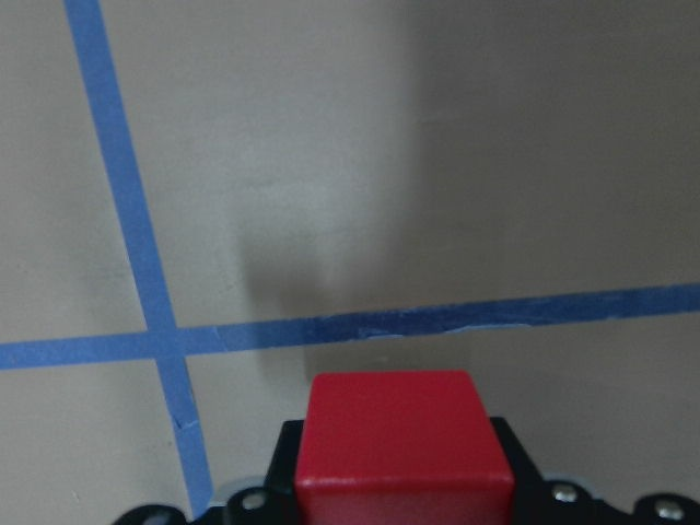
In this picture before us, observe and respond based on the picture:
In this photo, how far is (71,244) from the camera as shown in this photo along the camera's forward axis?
16.2 cm

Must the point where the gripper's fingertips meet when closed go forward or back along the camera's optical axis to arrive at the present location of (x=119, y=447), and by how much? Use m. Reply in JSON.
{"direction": "forward", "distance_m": 0.024}

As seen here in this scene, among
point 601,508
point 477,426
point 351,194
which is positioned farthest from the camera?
point 351,194

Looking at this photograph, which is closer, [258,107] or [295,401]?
[258,107]

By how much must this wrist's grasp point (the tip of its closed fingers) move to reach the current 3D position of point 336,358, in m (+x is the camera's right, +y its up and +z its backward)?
(-0.018, 0.026, -0.010)

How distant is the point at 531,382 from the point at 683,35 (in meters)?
0.112

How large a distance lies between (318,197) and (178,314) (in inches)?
2.42

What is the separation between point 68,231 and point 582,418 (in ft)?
0.594

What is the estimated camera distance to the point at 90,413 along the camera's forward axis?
0.181 m

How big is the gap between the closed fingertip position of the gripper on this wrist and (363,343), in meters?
0.033

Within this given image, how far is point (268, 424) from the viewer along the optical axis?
179 millimetres

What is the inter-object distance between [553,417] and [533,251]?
0.061 metres

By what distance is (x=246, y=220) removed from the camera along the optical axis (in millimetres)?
157

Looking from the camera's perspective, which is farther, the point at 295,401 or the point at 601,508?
the point at 295,401

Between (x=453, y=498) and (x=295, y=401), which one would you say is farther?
(x=295, y=401)

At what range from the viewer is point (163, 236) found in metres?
0.160

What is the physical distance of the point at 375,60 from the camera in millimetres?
142

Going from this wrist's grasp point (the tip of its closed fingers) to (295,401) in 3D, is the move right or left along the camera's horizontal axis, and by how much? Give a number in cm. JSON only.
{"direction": "left", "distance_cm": 3.2}

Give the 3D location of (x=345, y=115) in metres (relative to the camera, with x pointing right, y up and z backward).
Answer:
(-0.002, 0.043, -0.147)

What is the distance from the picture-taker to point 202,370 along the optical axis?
174 mm

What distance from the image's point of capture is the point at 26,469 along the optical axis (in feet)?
0.620

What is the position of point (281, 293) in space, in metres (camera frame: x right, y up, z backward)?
(-0.023, -0.009, -0.165)

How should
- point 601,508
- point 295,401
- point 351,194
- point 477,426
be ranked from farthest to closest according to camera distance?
1. point 295,401
2. point 351,194
3. point 477,426
4. point 601,508

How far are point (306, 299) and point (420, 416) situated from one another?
0.052 metres

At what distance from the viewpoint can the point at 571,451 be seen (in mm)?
178

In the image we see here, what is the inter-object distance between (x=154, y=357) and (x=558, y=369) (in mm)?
136

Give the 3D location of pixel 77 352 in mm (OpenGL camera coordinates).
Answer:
(-94, -30, -173)
